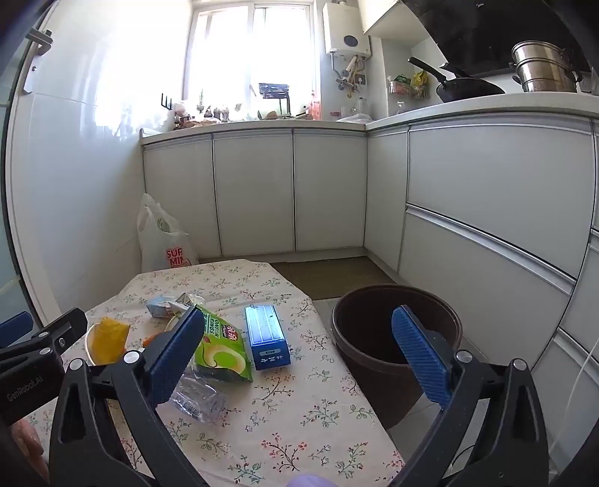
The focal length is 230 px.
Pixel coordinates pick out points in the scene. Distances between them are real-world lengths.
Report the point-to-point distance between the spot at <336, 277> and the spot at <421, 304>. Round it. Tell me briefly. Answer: My estimate is 70 centimeters.
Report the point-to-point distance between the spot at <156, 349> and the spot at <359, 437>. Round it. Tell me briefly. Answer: My estimate is 27 centimeters.
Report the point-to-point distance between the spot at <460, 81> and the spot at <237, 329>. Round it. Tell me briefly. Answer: My estimate is 108 centimeters.
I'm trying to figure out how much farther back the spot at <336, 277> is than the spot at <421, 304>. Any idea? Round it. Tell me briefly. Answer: The gap is 69 centimeters.
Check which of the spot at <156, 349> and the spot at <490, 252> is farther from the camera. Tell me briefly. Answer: The spot at <490, 252>.
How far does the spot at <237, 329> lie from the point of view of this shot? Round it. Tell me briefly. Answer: That's 39 centimeters.
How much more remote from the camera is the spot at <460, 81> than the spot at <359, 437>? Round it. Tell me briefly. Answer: 34 centimeters behind.
